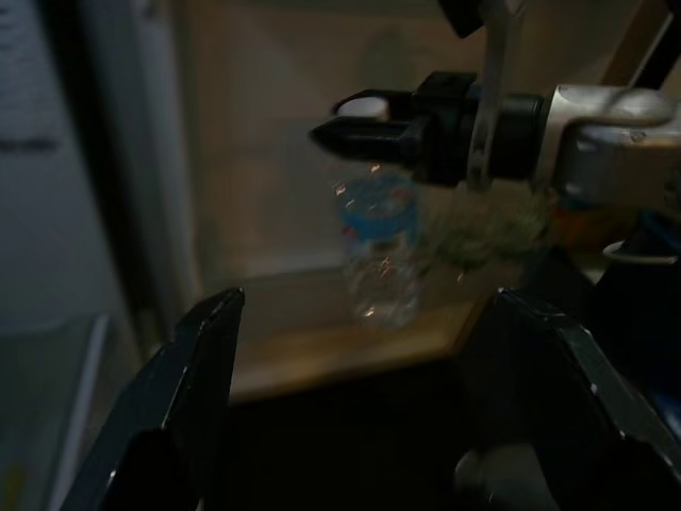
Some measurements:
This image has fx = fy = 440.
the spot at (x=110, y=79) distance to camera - 36 cm
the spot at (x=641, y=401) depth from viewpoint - 7 cm
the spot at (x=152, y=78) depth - 36 cm
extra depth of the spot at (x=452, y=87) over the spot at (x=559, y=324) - 18 cm
